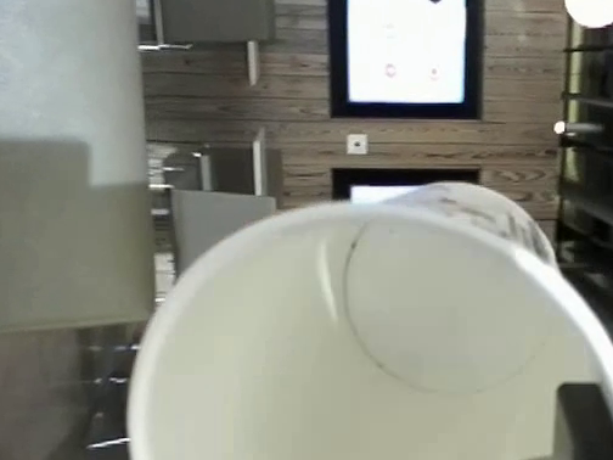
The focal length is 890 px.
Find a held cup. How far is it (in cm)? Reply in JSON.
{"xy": [332, 443], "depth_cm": 21.0}
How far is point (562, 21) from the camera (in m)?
3.776
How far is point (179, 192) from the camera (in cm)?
301.6
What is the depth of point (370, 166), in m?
3.667
